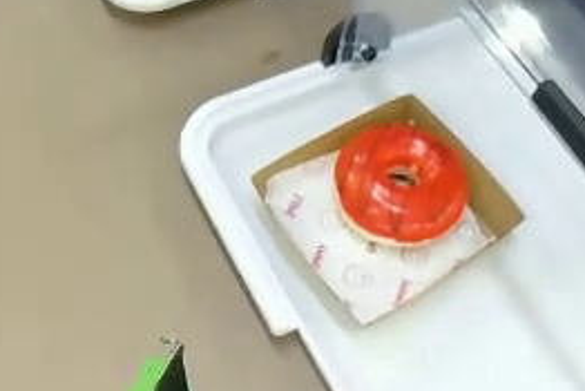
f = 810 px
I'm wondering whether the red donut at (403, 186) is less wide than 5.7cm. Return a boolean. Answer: False
